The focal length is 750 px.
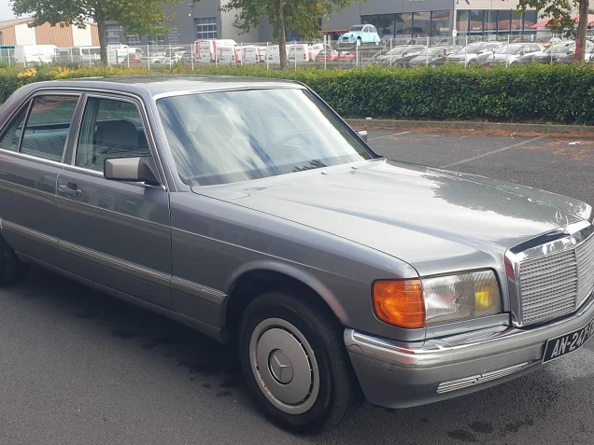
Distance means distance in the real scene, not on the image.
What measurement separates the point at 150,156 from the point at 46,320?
1.71 metres

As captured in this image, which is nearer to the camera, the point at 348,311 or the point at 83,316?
the point at 348,311

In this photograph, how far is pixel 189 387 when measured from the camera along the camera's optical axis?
4.21 meters

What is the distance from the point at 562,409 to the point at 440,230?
1235mm

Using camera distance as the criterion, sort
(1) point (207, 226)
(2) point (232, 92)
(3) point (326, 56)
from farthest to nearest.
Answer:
1. (3) point (326, 56)
2. (2) point (232, 92)
3. (1) point (207, 226)

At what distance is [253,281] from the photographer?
3.82 metres

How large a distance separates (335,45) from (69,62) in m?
14.6

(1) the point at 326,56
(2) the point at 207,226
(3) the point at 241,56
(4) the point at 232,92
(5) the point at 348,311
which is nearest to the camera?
(5) the point at 348,311

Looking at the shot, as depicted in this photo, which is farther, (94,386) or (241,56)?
(241,56)

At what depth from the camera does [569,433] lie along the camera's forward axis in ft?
12.1

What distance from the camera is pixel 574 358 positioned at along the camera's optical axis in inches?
179

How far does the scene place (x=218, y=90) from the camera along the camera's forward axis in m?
4.81

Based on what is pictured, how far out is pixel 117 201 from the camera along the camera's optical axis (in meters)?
4.48

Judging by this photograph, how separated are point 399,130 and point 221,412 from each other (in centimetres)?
1331

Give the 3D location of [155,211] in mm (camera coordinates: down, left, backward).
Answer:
(-64, 801, -4224)

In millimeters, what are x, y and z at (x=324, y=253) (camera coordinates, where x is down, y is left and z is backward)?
(140, -125, -3408)

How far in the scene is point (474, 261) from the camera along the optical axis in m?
3.31

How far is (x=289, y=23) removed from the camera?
25.2 meters

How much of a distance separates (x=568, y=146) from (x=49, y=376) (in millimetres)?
10768

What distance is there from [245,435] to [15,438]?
1.13 metres

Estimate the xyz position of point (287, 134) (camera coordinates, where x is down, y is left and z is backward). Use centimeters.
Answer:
(-56, 6, -480)

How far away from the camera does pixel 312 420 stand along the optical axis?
3.56m

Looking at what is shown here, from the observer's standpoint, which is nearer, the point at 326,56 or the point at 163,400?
the point at 163,400
